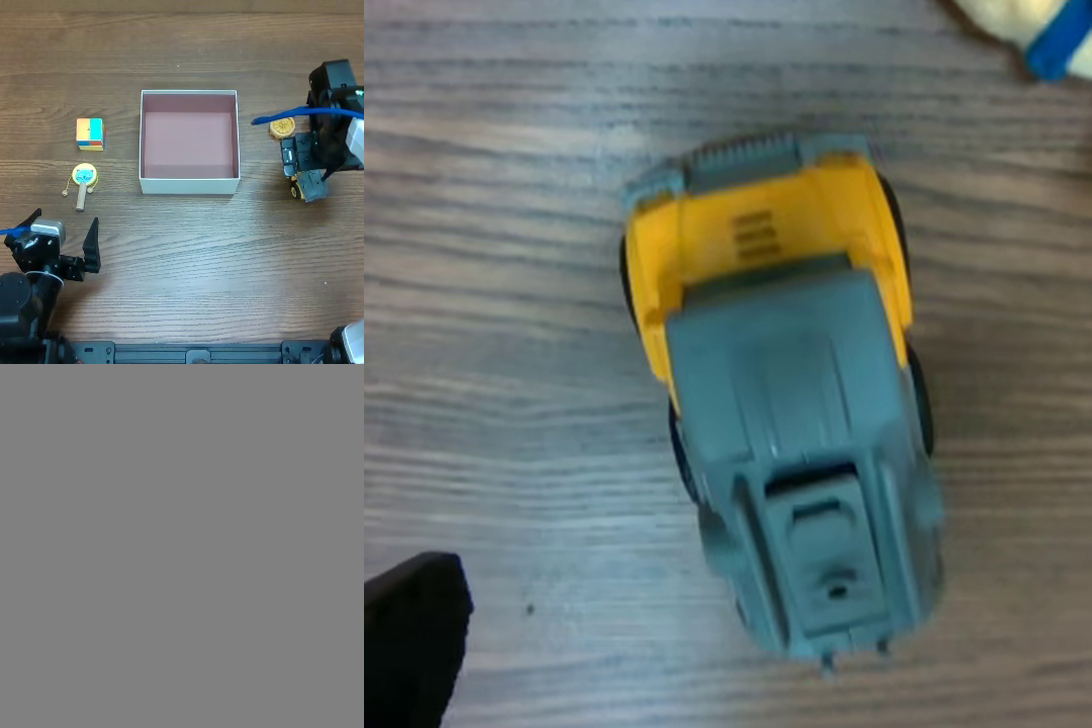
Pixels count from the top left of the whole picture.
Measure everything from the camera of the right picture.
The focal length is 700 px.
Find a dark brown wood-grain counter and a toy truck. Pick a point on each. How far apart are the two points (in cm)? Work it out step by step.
Dark brown wood-grain counter: pixel (431, 237), depth ≈ 17.4 cm
Toy truck: pixel (784, 439), depth ≈ 12.3 cm
Offset across the image ≈ 9.9 cm
Depth offset = 17.4 − 12.3 = 5.1 cm
Straight-line distance = √(offset across the image² + depth offset²) = √(9.9² + 5.1²) = 11.1 cm
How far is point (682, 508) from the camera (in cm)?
20.6
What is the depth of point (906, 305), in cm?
14.6
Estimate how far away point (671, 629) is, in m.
0.221
